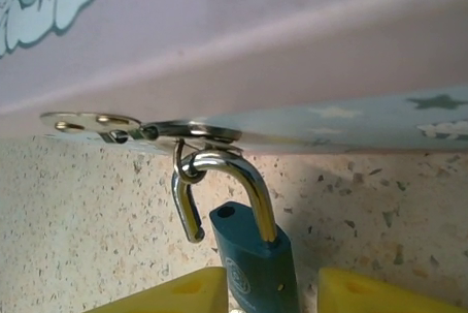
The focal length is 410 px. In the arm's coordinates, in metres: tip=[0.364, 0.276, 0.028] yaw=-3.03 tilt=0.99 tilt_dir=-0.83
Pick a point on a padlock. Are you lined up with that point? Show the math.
Padlock: at (257, 274)
Going straight down, the gripper lands at: (272, 286)
Offset right in the picture ≈ -0.002 m
Offset up in the picture ≈ 0.003 m
Picture right, in the arm's axes = (cos(yaw), sin(yaw)) = (cos(-3.03), sin(-3.03)) = (-0.994, -0.111)
Picture up, in the arm's axes = (-sin(yaw), cos(yaw)) = (0.111, -0.994)
Move = offset right × picture right + offset up × picture up = -0.002 × (-0.994, -0.111) + 0.003 × (0.111, -0.994) = (0.002, -0.003) m
Goal = tip + move = (0.364, 0.276) + (0.002, -0.003) = (0.366, 0.273) m
Length of the move = √(0.002² + (-0.003)²) = 0.004 m
Lined up (within 0.02 m)? 0.004 < 0.02, so yes
